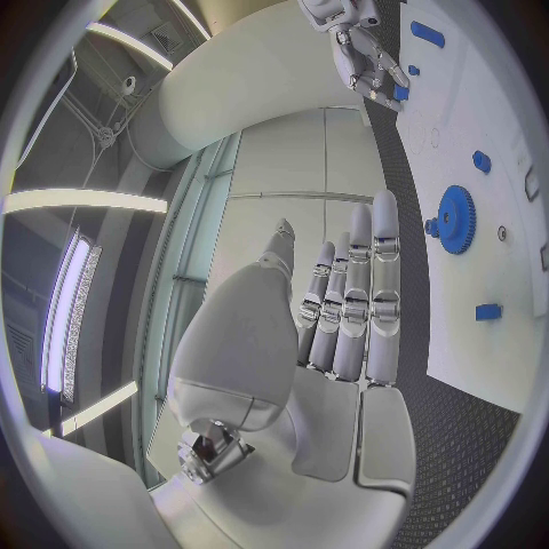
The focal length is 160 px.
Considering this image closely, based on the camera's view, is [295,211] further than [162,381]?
No

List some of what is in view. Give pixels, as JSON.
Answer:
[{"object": "gear", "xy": [456, 219]}]

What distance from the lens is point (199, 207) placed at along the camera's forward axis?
1.793 meters

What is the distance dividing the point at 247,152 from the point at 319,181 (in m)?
0.781

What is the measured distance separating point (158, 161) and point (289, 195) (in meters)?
1.676

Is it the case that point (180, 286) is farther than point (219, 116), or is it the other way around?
point (180, 286)

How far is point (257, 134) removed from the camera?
1.350m

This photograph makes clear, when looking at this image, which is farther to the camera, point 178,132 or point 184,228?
point 184,228

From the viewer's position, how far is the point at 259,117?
112.1cm

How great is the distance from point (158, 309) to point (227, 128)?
5.539 feet

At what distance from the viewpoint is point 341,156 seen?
1053 millimetres

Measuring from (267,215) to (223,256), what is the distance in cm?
43.0

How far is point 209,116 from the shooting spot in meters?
1.052

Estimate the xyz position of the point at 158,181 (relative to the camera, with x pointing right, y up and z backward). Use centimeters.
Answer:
(-147.8, 95.2, -146.7)

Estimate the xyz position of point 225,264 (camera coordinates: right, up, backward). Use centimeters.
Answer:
(-40.1, 7.5, -117.2)

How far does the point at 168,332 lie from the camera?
156.3cm

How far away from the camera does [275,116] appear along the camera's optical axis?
1117 mm

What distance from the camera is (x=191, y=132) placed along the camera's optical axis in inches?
45.56
